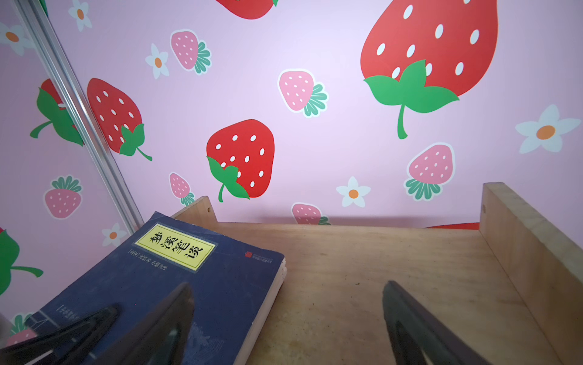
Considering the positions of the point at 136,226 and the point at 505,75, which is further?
the point at 136,226

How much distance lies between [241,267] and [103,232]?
23.60 inches

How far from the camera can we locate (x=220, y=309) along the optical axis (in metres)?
0.17

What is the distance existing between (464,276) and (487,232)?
0.184ft

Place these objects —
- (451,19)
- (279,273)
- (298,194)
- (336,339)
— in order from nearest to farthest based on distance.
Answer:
(336,339), (279,273), (451,19), (298,194)

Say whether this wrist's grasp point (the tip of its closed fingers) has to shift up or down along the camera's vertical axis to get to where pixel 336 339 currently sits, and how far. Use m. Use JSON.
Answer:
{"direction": "down", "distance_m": 0.062}

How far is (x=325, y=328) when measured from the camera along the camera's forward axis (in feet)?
0.53

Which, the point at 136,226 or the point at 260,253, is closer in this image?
the point at 260,253

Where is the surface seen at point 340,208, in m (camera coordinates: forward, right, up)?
(0.429, 0.109, -0.058)

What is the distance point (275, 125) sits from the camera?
41.1 centimetres

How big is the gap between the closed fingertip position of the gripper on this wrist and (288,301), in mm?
113

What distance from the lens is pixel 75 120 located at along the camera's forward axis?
1.739ft

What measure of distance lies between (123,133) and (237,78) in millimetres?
375

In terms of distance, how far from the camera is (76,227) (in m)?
0.52

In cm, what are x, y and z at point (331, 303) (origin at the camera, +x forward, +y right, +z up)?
(17.9, 3.8, -10.2)

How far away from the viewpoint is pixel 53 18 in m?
0.48

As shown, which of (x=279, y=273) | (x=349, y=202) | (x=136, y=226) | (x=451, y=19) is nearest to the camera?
(x=279, y=273)

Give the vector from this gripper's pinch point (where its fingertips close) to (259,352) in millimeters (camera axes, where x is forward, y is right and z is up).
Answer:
(62, -21, -75)

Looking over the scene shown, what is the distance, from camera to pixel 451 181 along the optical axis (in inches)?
13.61

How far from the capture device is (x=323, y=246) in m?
0.25

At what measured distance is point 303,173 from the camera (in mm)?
427

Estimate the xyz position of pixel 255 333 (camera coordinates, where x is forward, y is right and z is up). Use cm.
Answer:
(16.4, -2.6, -11.7)

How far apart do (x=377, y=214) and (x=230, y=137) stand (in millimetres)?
345

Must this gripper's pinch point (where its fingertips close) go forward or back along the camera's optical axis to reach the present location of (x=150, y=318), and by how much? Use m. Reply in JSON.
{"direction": "back", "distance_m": 0.023}

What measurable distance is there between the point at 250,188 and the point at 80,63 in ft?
1.70

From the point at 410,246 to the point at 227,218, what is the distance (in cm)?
43.5

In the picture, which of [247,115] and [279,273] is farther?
[247,115]
